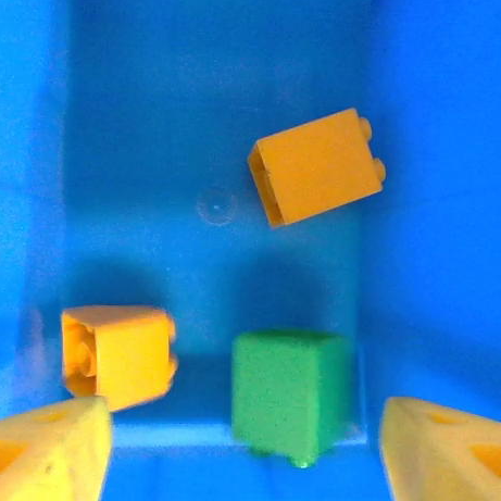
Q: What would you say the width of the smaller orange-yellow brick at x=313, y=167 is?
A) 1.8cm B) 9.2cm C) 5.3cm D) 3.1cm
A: D
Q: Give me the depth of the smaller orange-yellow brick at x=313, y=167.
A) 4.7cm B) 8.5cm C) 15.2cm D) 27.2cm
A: C
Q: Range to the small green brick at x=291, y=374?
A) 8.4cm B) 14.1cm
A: B
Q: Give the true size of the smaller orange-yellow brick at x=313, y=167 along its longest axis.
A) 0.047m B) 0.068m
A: A
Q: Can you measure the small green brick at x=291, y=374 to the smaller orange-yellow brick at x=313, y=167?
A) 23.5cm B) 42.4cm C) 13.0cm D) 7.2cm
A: D
